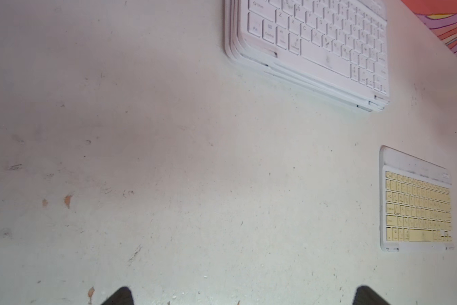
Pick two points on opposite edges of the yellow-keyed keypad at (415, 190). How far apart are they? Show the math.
True size ≈ 13.9 cm
Endpoints: (414, 157), (417, 243)
Size in the image = √((417 − 414)² + (243 − 157)²) = 86 px
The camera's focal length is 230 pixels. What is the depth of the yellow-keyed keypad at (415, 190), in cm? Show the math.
Depth = focal length × true size / size in the image = 230 × 13.9 / 86 = 37.2 cm
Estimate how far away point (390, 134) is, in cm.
37.3
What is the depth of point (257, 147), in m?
0.239
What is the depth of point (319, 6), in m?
0.272
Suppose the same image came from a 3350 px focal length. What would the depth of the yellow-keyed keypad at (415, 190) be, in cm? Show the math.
Depth = focal length × true size / size in the image = 3350 × 13.9 / 86 = 541.5 cm
